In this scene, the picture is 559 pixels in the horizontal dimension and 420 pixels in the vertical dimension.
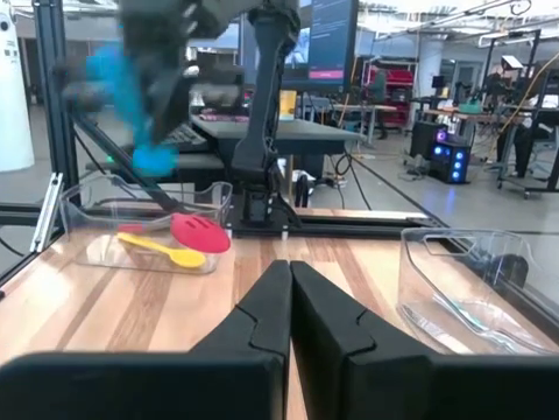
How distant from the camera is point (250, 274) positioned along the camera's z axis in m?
0.587

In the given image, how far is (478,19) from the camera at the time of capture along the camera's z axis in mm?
5084

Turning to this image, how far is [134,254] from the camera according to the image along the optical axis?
0.608 m

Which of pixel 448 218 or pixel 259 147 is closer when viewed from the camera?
pixel 259 147

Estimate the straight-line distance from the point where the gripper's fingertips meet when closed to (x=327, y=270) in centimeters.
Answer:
52.2

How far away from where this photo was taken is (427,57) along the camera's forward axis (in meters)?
5.248

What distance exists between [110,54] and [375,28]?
5.455 meters

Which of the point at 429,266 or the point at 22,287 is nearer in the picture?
the point at 22,287

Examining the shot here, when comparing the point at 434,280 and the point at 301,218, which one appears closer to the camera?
the point at 434,280

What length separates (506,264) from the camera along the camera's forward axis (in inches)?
24.23

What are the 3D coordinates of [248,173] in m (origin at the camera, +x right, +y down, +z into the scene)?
(-0.057, -0.067, 0.688)

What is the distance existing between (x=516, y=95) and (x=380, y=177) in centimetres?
172.1

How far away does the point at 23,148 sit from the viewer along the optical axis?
3653mm

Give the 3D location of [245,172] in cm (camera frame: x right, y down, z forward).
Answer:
(-6.3, -6.9, 68.7)

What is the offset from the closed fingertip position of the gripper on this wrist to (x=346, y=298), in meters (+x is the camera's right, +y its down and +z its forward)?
(0.010, -0.001, -0.033)

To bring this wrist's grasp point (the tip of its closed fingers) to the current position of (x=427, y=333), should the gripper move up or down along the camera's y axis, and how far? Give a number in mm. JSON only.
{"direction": "down", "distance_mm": 133}

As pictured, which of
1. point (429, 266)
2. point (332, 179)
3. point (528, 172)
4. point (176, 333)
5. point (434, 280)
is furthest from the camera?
point (528, 172)

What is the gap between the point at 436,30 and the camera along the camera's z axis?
515.2cm

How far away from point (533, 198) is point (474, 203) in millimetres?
834

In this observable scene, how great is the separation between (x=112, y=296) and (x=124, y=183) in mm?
301

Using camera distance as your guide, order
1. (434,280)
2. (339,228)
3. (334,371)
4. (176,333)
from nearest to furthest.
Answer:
1. (334,371)
2. (176,333)
3. (434,280)
4. (339,228)

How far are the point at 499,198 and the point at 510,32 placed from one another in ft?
7.703

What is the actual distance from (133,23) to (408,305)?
0.476 meters

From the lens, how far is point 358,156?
560.1 centimetres

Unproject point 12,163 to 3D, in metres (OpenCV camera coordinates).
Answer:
(-2.715, -0.468, 3.639)

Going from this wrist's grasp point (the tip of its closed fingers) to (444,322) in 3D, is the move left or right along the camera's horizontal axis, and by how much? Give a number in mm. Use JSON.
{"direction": "right", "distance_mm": 209}

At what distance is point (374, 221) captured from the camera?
826 mm
